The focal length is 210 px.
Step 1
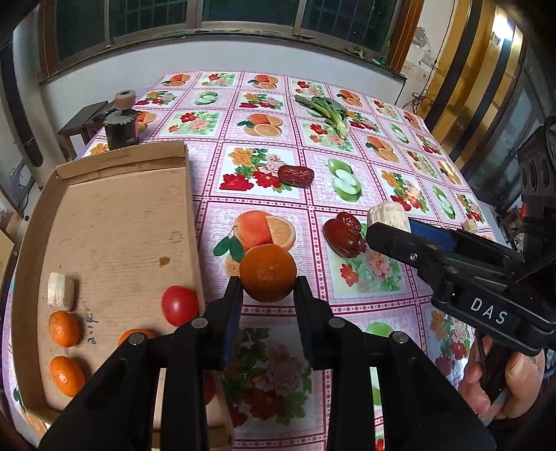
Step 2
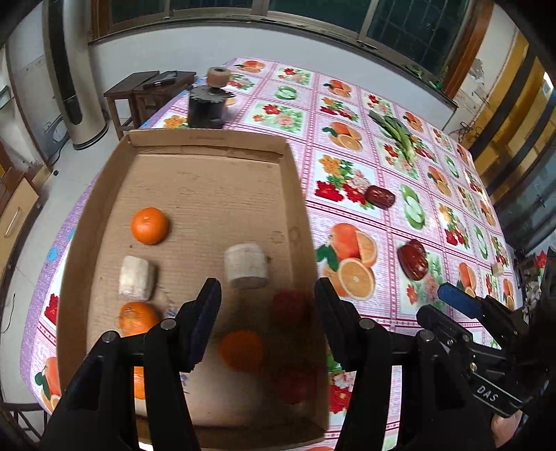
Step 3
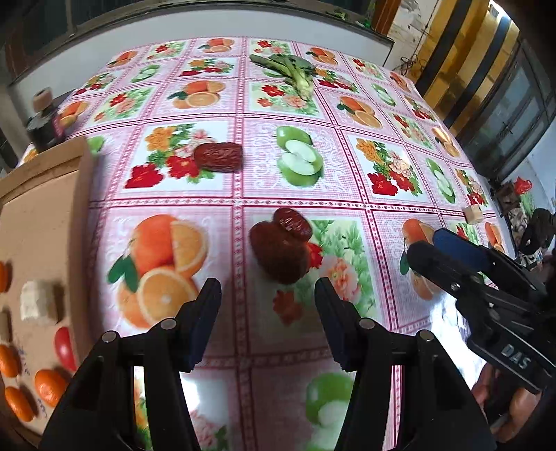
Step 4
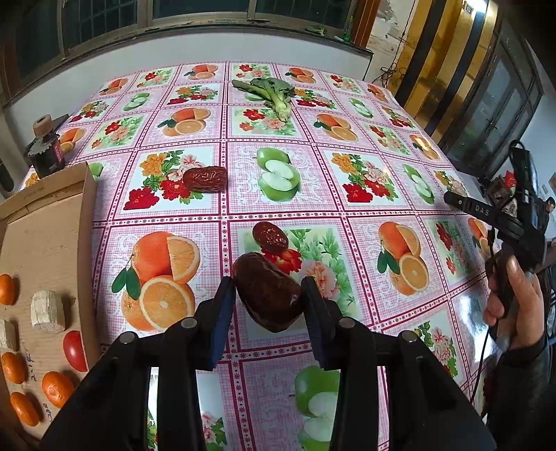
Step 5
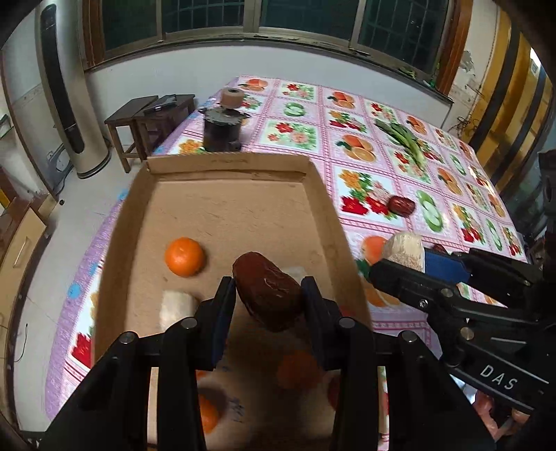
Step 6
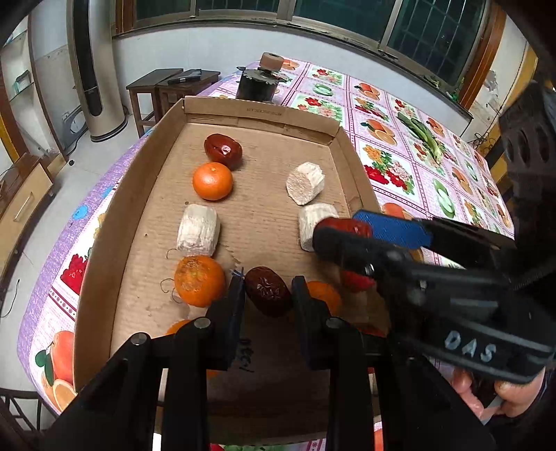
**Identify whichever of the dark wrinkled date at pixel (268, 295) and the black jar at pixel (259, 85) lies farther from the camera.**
The black jar

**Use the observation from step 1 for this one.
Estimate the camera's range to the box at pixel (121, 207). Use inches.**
8.0 inches

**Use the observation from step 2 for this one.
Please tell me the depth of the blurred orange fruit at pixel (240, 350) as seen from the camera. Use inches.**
5.1 inches

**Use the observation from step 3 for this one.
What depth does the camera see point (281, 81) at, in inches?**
11.7 inches

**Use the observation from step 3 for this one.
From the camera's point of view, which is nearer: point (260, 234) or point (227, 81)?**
Point (260, 234)

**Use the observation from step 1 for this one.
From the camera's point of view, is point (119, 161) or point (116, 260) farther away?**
Point (119, 161)

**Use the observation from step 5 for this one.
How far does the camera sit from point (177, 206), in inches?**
8.9 inches

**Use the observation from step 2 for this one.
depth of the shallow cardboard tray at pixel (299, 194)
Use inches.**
8.3 inches

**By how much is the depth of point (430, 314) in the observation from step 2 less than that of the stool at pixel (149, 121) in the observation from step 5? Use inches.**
35.1 inches

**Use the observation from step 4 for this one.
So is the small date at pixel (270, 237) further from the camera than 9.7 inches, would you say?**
No

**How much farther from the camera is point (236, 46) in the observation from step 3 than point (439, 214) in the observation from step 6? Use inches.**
4.2 inches

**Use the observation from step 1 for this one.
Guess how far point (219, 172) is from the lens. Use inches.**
10.5 inches

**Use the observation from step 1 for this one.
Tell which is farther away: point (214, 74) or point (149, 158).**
Point (214, 74)

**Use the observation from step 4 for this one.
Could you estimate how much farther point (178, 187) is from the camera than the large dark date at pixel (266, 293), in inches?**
4.4 inches

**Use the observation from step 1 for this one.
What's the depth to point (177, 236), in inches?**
7.9 inches

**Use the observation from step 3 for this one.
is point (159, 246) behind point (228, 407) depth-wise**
Yes

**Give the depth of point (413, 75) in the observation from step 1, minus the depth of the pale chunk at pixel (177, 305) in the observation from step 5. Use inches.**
31.0 inches

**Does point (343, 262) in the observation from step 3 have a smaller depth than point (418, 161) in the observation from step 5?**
Yes

